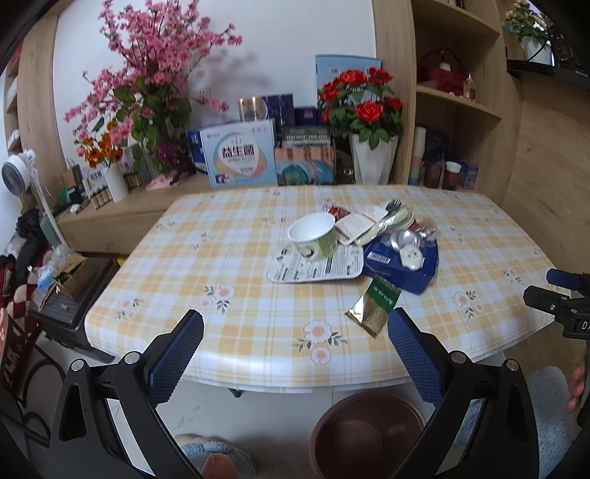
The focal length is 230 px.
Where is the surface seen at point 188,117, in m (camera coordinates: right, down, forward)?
(-0.527, -0.637, 0.919)

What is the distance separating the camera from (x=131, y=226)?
0.848 metres

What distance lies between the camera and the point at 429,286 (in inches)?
14.03

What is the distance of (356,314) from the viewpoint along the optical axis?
312 millimetres

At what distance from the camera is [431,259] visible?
0.351 meters

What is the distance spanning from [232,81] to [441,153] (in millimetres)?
1044

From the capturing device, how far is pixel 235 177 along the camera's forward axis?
82.5 cm

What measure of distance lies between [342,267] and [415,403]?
633mm

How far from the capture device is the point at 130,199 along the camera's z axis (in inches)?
35.81

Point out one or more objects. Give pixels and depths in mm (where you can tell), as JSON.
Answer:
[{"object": "green paper cup", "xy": [313, 236]}, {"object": "green-gold sachet", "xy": [374, 306], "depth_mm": 314}, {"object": "brown bin", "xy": [365, 435]}, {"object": "printed flat card", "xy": [317, 265], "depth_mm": 391}, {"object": "blue box", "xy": [413, 280], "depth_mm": 328}, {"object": "black case", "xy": [92, 279]}]

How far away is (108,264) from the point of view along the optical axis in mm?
792

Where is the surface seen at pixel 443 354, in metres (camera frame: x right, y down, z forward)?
(0.059, 0.043, 0.068)

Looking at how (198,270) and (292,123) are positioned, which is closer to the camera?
(198,270)

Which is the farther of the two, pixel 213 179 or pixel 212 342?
pixel 213 179

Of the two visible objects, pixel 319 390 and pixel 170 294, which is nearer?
pixel 319 390

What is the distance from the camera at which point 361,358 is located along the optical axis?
0.270 m

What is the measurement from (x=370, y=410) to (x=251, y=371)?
443mm

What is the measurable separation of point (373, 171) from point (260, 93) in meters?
0.631
